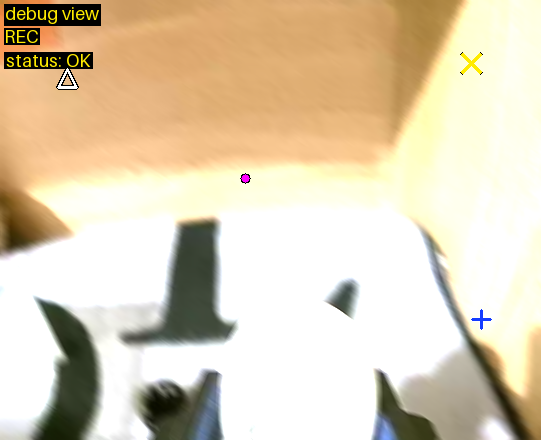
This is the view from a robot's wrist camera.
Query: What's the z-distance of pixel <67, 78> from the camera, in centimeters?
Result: 34.0 cm.
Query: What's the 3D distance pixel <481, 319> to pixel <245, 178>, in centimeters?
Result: 26.2 cm.
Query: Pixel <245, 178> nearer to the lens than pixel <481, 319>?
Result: No.
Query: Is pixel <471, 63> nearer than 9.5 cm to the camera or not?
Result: No.
